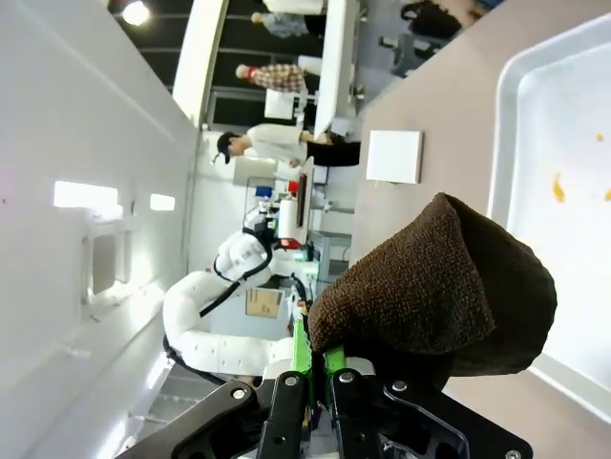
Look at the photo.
<question>Which is more close to camera, the point at (565, 338) or the table located at (377, 216)? Tell me briefly.</question>
<answer>Pretty sure it's the point at (565, 338).</answer>
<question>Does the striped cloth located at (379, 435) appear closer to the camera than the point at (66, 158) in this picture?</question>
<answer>No striped cloth in view, so I can't say.</answer>
<question>Now determine: the point at (602, 283) or the point at (146, 45), which is farther from the camera? Tell me briefly.</question>
<answer>The farther one is the point at (146, 45).</answer>
<question>Point to the brown cloth.</question>
<answer>(434, 286)</answer>
